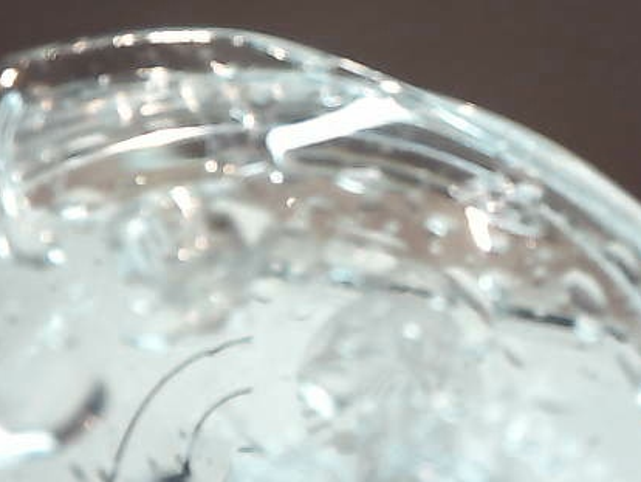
Is pixel (361, 17) less than 40 inches out from the lens? (Y/N)
Answer:
Y.
Pixel (502, 65) — depth?
Answer:
18.5 inches.
Would pixel (462, 58) be more than 30 inches from the camera in this shot? (Y/N)
Answer:
N.
How much distance separates the camera from pixel (613, 110)?
Answer:
18.5 inches.
please estimate depth for pixel (584, 106)
Answer:
18.6 inches.
Depth of pixel (486, 36) from the viewer?
Answer:
18.1 inches.
Check: pixel (325, 5) nearer than 10 inches to camera? (Y/N)
Answer:
N.
Any idea how far pixel (325, 5) is from pixel (462, 58)?
Answer:
3.9 inches.
